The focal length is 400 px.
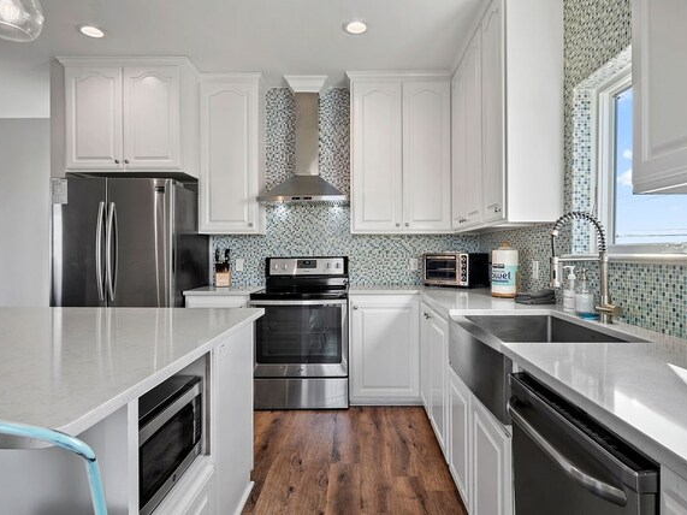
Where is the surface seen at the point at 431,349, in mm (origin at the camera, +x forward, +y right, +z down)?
(2416, 536, 560)

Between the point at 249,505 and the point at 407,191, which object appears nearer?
the point at 249,505

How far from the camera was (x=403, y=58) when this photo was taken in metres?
2.91

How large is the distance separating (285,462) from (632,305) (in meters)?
1.84

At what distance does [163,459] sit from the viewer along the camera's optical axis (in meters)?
1.05

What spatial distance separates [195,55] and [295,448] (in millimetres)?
2760

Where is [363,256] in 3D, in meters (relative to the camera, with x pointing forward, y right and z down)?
(3.44, 0.18, 0.00)

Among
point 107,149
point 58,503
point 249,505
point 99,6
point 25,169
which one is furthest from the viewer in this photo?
point 25,169

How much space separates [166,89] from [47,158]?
196cm

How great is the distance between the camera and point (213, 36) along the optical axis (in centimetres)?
267

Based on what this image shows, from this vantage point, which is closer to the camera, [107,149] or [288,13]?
[288,13]

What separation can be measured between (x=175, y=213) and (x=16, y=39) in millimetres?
1505

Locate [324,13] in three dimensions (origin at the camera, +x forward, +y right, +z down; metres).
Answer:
(2.39, -0.11, -1.45)

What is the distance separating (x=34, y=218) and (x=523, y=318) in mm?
3948

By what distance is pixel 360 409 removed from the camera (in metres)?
2.91

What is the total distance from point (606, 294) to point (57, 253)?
3.30 meters

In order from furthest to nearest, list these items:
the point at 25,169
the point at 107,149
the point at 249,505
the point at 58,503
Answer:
the point at 25,169
the point at 107,149
the point at 249,505
the point at 58,503

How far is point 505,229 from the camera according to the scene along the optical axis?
9.01 ft

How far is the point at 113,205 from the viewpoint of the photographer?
286cm

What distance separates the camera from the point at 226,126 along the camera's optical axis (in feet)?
10.5

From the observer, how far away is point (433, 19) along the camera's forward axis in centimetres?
242

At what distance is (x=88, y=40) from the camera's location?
2750 millimetres

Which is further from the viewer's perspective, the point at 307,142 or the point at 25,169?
the point at 25,169
